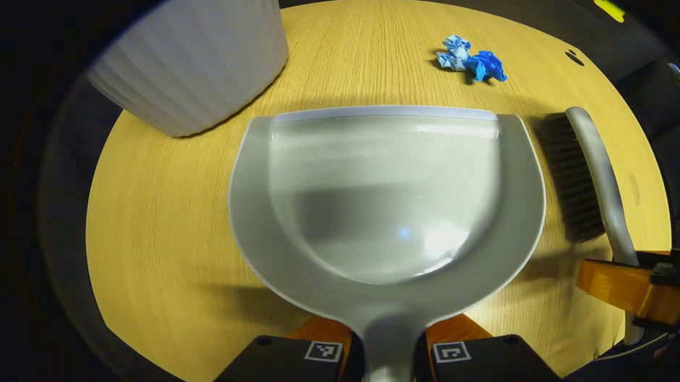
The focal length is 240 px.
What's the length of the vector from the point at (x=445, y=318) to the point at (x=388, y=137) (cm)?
It's about 13.6 centimetres.

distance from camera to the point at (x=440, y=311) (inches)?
That's 3.7 inches.

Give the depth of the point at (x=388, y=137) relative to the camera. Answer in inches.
Approximately 6.2 inches.

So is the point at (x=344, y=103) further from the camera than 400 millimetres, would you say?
No.

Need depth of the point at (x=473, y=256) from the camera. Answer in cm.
Its depth is about 12.3 centimetres.

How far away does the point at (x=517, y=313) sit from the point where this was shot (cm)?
11.7 centimetres.

